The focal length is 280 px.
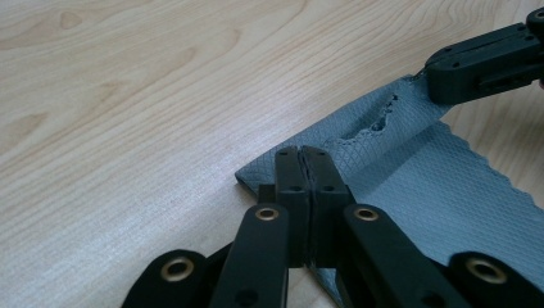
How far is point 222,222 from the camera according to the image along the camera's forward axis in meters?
0.118

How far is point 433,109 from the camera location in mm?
133

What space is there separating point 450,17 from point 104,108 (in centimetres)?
26.4

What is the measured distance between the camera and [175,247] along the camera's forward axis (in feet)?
0.362

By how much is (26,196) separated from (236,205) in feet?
0.277

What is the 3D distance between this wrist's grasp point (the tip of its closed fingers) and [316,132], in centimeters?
2.8

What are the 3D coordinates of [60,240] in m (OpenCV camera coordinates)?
(-0.080, 0.033, 0.105)

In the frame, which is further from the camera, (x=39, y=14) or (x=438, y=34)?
(x=438, y=34)

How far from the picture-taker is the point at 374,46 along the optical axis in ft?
0.630

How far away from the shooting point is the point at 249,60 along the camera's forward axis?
0.167 meters

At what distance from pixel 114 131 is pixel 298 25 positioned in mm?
136

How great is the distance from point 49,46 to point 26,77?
0.076 feet

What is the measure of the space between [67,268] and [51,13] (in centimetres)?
14.9

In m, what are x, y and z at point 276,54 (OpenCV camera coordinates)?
(0.004, -0.062, 0.173)

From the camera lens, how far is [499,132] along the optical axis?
169mm

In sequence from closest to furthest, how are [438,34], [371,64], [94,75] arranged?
1. [94,75]
2. [371,64]
3. [438,34]

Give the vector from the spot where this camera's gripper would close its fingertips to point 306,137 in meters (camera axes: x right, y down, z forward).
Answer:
(0.006, -0.014, 0.017)

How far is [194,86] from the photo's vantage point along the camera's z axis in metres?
0.151

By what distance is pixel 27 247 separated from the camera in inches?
4.04

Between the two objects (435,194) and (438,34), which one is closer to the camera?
(435,194)

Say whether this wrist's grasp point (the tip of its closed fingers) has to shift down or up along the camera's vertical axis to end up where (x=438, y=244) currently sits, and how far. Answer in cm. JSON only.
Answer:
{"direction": "down", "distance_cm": 3.2}

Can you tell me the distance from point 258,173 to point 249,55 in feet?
0.291

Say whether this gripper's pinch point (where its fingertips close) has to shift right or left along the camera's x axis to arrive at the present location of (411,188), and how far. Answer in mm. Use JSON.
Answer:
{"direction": "right", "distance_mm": 58}

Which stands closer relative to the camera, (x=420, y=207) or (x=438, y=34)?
(x=420, y=207)

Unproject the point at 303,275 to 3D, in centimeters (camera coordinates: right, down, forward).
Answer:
(1.3, 4.8, 11.0)

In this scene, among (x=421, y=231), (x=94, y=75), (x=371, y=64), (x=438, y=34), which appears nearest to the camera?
(x=421, y=231)

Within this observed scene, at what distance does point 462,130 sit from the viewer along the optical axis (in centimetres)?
16.6
